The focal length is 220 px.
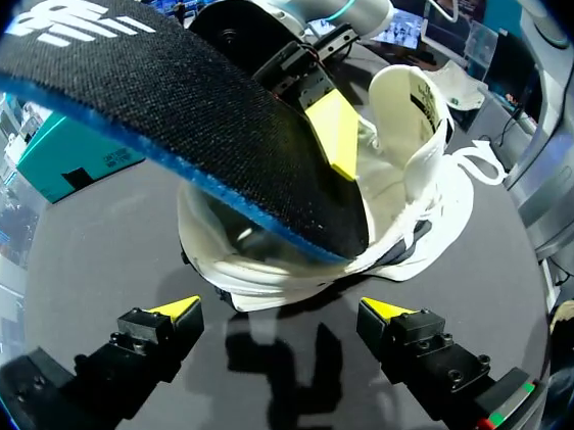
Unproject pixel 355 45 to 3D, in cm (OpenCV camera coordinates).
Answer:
(24.6, -62.3, 57.9)

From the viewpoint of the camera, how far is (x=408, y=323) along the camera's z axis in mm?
65

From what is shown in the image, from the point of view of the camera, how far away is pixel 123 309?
17.0 centimetres

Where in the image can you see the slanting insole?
(176, 113)

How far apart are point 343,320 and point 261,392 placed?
9.9 cm

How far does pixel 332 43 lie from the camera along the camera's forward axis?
113 millimetres

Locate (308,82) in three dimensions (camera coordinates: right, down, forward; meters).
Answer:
(0.013, -0.079, 0.111)

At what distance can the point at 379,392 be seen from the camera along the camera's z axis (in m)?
0.131

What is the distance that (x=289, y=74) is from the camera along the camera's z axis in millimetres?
122

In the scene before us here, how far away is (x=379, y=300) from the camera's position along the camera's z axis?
0.178m

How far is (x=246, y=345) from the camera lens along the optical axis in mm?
160

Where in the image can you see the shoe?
[420, 184]

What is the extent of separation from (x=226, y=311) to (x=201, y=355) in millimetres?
51

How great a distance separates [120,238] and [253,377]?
0.226m

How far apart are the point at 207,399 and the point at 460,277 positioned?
11.40 inches

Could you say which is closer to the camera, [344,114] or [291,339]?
[344,114]

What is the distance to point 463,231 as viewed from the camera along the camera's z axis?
207 mm

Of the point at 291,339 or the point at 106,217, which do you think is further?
the point at 106,217

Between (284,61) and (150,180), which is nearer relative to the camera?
(284,61)
